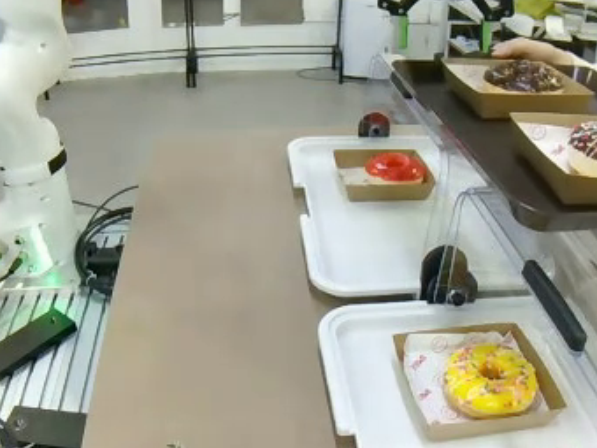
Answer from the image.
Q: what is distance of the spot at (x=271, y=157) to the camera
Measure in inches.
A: About 43.1 in
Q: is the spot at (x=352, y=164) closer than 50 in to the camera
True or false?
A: True
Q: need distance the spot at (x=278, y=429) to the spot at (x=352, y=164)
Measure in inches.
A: About 22.3 in
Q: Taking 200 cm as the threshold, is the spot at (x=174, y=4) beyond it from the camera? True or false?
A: True
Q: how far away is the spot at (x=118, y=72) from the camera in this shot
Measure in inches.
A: About 163.3 in
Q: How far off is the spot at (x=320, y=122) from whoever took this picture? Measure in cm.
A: About 346.9 cm
